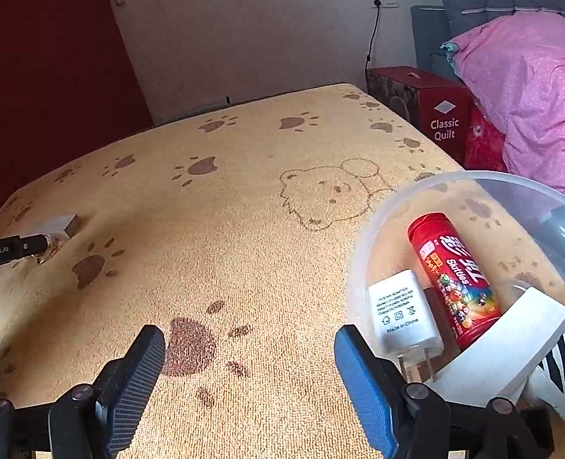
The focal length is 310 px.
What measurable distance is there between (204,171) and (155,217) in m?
0.09

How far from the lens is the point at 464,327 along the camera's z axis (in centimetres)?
13.5

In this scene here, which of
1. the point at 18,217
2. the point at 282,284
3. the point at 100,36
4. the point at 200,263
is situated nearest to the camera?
the point at 282,284

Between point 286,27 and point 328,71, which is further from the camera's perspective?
point 328,71

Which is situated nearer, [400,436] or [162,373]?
[400,436]

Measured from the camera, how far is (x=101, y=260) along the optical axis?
25.8 centimetres

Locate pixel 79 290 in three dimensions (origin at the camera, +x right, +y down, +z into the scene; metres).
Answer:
(-0.180, 0.053, 0.232)

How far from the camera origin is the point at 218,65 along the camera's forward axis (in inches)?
57.86

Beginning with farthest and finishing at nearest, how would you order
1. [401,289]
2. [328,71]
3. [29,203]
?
[328,71]
[29,203]
[401,289]

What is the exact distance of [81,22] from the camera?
89.8 centimetres

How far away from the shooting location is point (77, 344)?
0.614 ft

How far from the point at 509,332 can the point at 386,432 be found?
94 mm

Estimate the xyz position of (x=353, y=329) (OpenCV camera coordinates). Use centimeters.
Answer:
(2.7, 3.6, 10.9)

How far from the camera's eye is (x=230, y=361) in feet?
0.55

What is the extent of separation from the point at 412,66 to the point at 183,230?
175.7 cm

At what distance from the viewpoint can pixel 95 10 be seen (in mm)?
1011

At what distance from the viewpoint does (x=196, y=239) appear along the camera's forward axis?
257 mm

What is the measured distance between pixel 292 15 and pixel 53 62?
3.751 feet

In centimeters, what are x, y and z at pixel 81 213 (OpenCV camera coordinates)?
(-25.4, -2.4, 33.9)

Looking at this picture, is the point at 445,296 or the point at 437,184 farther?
the point at 437,184

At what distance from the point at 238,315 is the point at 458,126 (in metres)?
1.37

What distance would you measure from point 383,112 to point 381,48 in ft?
4.52

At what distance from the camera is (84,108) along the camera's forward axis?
35.88 inches
